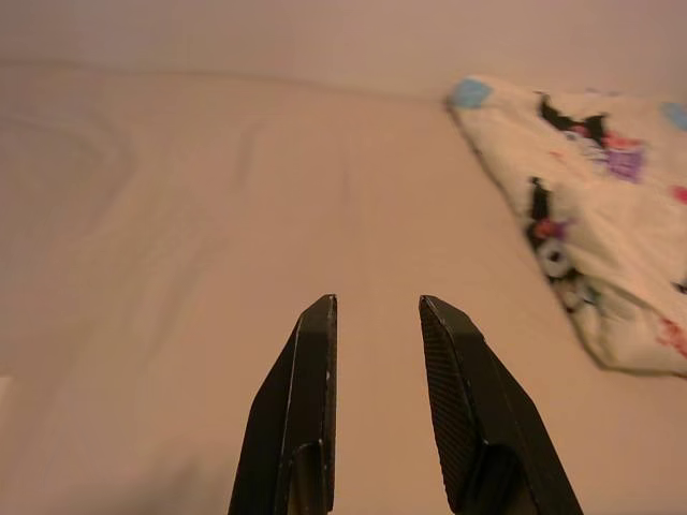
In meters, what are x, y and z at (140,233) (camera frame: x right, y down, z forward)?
(-0.272, -0.026, 0.578)

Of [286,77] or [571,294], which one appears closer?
[571,294]

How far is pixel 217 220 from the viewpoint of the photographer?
61.2 centimetres

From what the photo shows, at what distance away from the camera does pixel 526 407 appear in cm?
7.3

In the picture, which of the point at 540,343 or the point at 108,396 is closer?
the point at 108,396

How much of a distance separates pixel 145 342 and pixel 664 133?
115.9 centimetres

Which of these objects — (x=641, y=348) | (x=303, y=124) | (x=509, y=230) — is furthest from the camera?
(x=303, y=124)

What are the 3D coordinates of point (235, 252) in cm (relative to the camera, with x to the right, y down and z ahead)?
(-14.4, -0.1, 57.2)

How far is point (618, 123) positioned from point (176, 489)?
1.120 m

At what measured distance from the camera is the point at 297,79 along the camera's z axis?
0.962 meters

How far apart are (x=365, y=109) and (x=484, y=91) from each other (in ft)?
0.879

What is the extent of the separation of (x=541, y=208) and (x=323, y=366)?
0.718 metres

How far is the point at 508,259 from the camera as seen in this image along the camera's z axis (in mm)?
663

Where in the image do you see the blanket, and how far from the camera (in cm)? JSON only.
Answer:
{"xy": [600, 216], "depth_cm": 61.3}

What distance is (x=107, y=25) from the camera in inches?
33.64

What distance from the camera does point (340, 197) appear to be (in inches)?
27.55

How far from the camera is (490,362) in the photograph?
0.264 ft

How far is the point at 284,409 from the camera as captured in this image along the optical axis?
0.072 metres
